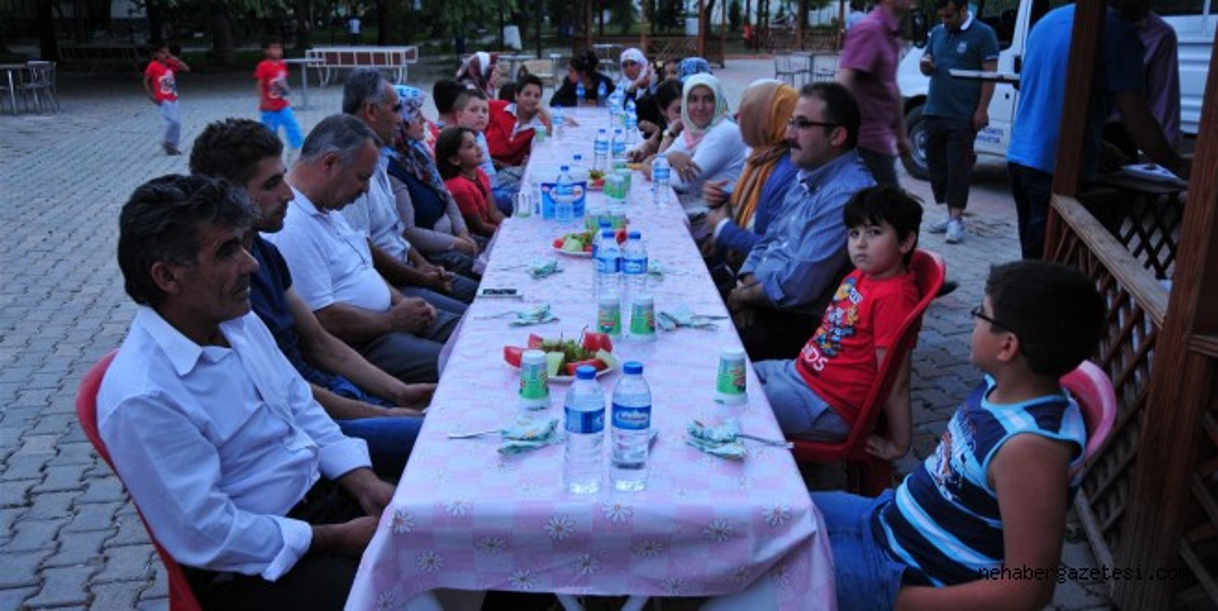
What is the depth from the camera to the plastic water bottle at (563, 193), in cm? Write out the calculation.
Opposite edges: (563, 165), (563, 221)
Real span across the line of sight ~ 27.7 cm
Apparent span = 221 - 165 = 56 px
Focal length ~ 940 px
Depth = focal length * real span / apparent span = 940 * 27.7 / 56 = 465.0 cm
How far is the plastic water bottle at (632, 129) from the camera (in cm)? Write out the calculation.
Opposite edges: (626, 111), (630, 148)
Real span across the line of sight ~ 34.7 cm
Apparent span = sqrt((630 - 626)**2 + (148 - 111)**2) = 37 px
Depth = focal length * real span / apparent span = 940 * 34.7 / 37 = 881.6 cm
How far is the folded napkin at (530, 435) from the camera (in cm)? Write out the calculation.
Opposite edges: (499, 445), (562, 434)
Real span across the line of sight ~ 15.2 cm
Apparent span = sqrt((562 - 499)**2 + (445 - 434)**2) = 64 px
Depth = focal length * real span / apparent span = 940 * 15.2 / 64 = 223.2 cm
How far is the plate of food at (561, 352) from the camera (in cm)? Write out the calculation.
Opposite edges: (503, 359), (613, 353)
Real span across the line of sight ~ 31.4 cm
Apparent span = sqrt((613 - 503)**2 + (359 - 353)**2) = 110 px
Depth = focal length * real span / apparent span = 940 * 31.4 / 110 = 268.3 cm
